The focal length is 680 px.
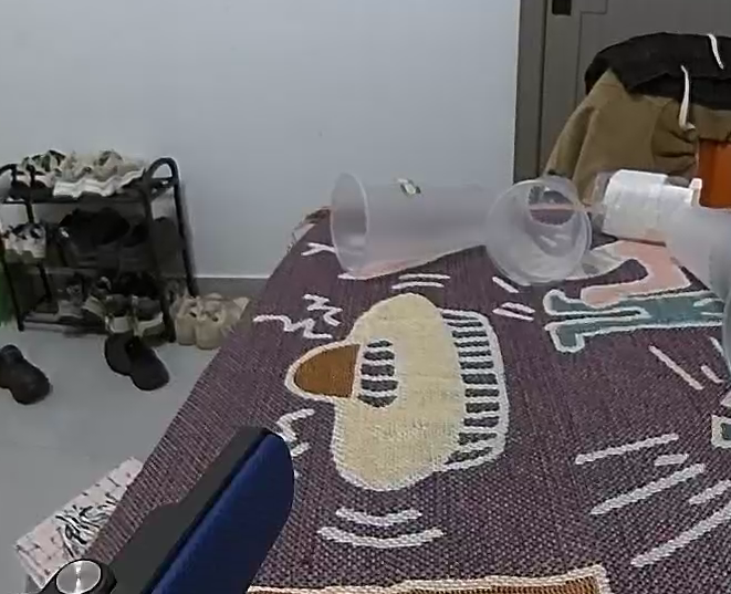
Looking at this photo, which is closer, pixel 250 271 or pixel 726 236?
pixel 726 236

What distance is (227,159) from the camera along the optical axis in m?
1.982

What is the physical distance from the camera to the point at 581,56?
1700 millimetres

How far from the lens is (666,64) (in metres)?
1.102

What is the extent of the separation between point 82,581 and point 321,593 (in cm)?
22.1

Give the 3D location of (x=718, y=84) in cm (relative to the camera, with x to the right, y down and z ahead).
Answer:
(63.3, -39.1, 108.1)

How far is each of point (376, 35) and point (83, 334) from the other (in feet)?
4.186

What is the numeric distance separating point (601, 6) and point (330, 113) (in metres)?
0.809

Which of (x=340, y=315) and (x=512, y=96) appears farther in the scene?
(x=512, y=96)

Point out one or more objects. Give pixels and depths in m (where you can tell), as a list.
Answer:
- white cup (645, 198): 0.581 m
- clear cup (540, 228)

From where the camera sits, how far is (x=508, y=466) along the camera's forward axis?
13.69 inches

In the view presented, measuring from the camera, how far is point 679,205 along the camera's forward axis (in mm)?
565

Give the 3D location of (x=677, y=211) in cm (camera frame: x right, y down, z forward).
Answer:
(27.9, -7.6, 56.4)

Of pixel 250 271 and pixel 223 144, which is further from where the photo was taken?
pixel 250 271

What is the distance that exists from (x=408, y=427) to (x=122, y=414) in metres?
1.468

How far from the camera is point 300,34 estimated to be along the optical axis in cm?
179.6

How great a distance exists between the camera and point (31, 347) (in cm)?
198.4

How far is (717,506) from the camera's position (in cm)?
29.6
